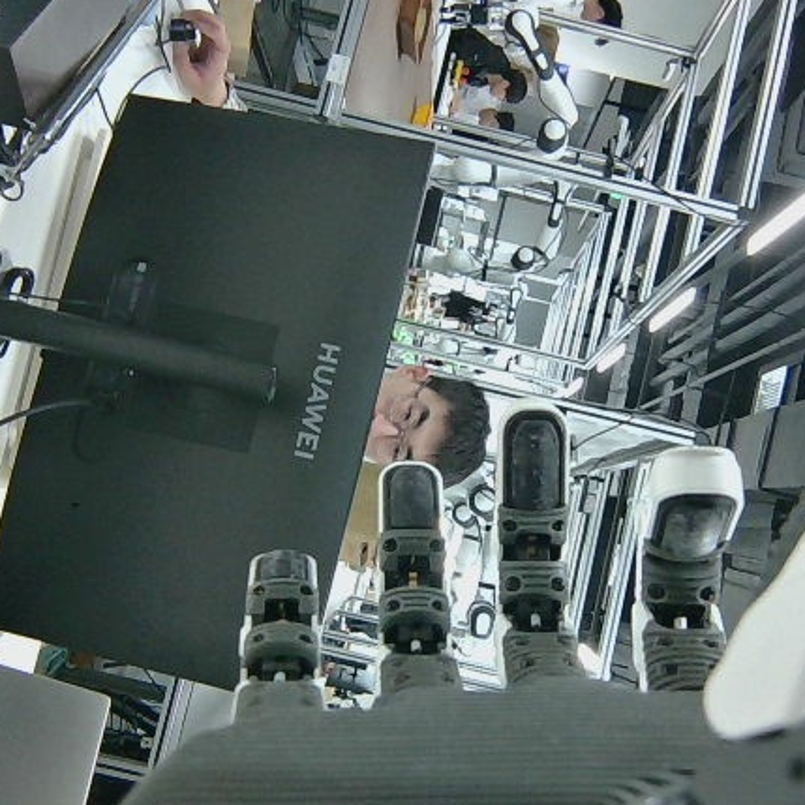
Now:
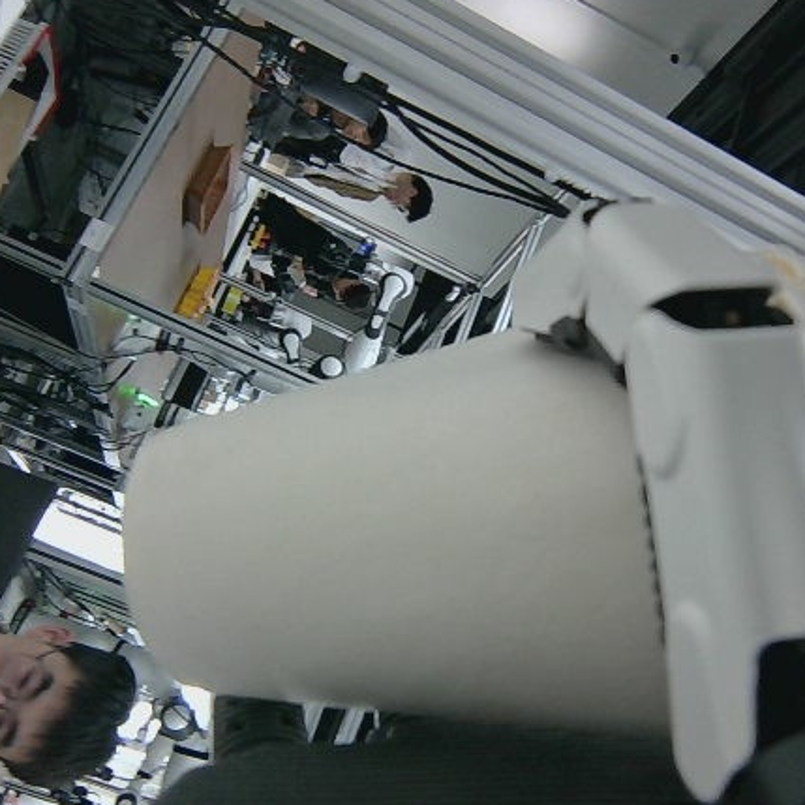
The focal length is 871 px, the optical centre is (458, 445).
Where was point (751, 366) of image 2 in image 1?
moved
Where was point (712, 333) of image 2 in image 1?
moved
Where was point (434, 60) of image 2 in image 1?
out of view
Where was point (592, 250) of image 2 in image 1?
moved
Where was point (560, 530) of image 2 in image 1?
out of view
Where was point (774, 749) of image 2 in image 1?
on the gripper
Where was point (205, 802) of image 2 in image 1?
on the gripper
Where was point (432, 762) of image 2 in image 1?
on the gripper
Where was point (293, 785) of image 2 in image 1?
on the gripper
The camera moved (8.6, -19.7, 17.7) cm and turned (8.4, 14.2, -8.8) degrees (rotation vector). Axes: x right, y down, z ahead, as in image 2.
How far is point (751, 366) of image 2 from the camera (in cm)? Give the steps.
Same point in image 1: it moved, so can't triangulate
Estimated depth ≈ 7.9 cm
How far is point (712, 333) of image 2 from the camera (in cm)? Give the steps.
Same point in image 1: it moved, so can't triangulate
Estimated depth ≈ 8.0 cm
